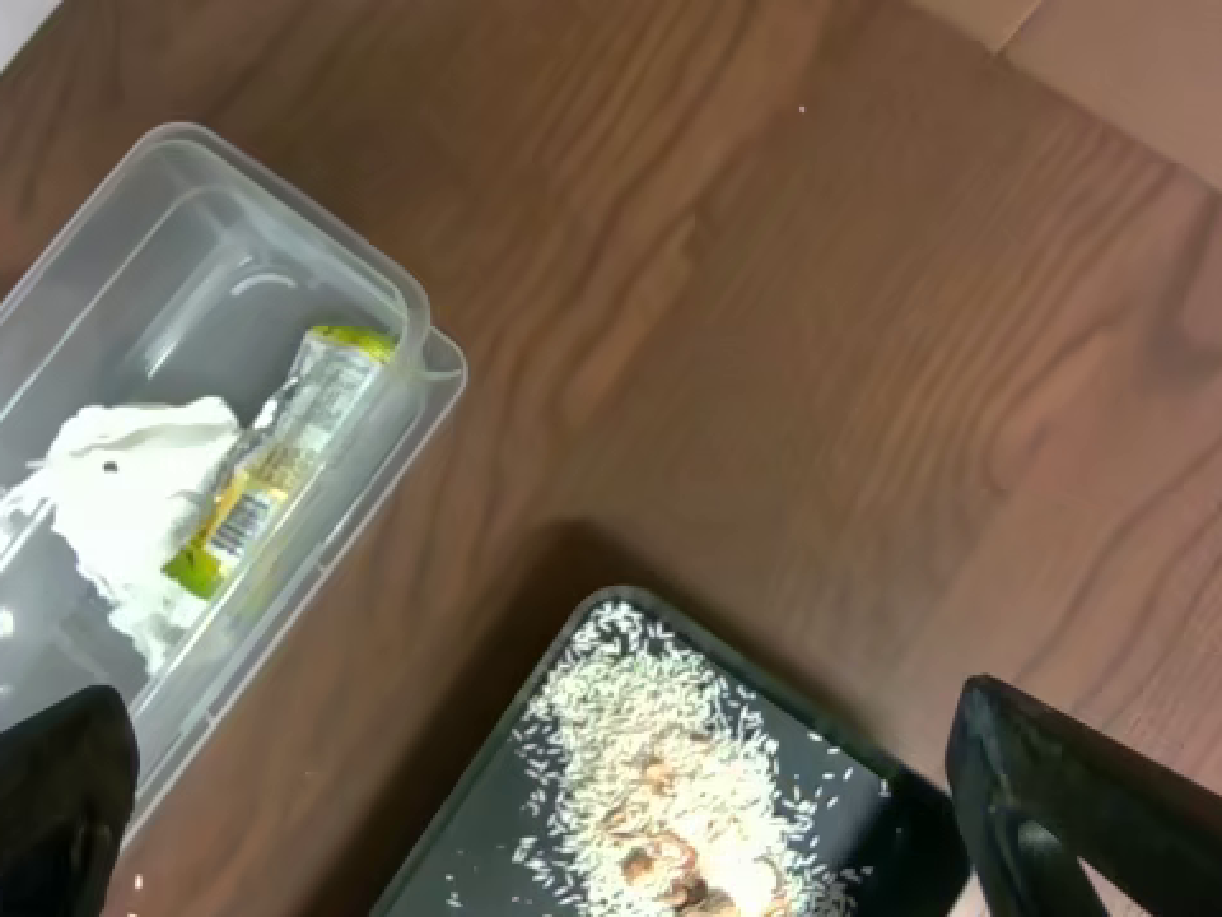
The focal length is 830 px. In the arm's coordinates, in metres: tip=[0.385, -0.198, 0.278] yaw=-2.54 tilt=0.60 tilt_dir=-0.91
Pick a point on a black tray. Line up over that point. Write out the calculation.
Black tray: at (884, 829)
Spot straight below the gripper: (552, 638)
Gap right in the picture ≈ 0.146 m
Gap up in the picture ≈ -0.082 m
Picture right, in the arm's axes = (cos(yaw), sin(yaw)) = (cos(-2.54), sin(-2.54)) = (-0.824, -0.566)
Picture up, in the arm's axes = (-sin(yaw), cos(yaw)) = (0.566, -0.824)
Move = gap right × picture right + gap up × picture up = 0.146 × (-0.824, -0.566) + (-0.082) × (0.566, -0.824) = (-0.167, -0.015) m
Target = tip + move = (0.385, -0.198) + (-0.167, -0.015) = (0.218, -0.213) m
Length of the move = √((-0.167)² + (-0.015)²) = 0.168 m
Already lined up (within 0.02 m)? 0.168 ≥ 0.02, so no
